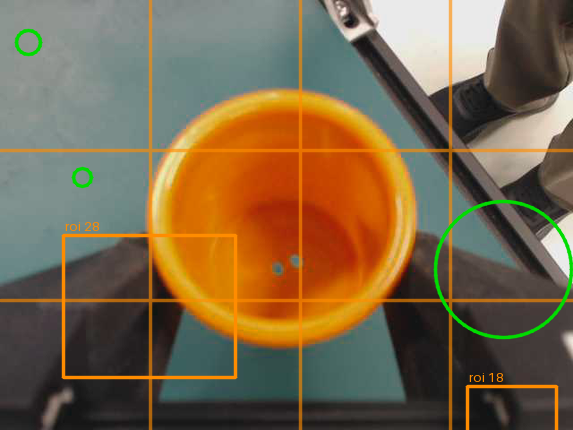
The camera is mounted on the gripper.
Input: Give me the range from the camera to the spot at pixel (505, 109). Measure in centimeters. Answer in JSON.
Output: {"result_cm": 85.2}
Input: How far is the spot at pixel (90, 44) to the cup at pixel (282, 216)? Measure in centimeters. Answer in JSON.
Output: {"result_cm": 12.3}
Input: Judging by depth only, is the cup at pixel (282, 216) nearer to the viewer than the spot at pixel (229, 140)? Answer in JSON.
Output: {"result": false}
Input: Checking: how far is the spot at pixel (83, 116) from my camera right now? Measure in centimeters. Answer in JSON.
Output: {"result_cm": 22.4}
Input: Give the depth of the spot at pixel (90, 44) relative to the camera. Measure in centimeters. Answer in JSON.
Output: {"result_cm": 23.5}
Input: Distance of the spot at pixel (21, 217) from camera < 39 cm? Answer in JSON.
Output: {"result": true}
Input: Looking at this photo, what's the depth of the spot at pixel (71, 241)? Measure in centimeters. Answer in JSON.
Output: {"result_cm": 20.7}
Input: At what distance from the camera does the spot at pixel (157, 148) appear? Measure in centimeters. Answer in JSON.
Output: {"result_cm": 22.0}
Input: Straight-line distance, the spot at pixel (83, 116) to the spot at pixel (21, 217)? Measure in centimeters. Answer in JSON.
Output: {"result_cm": 4.6}
